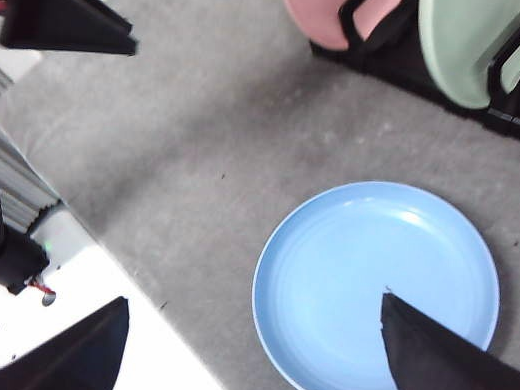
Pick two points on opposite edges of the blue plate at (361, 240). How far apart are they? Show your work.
Real size ≈ 19.9 cm
Edge pixels: (276, 366), (466, 220)
Apparent size = √((466 − 276)² + (366 − 220)²) = 240 px
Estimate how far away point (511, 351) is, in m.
0.340
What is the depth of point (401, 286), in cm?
38.6
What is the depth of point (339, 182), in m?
0.466
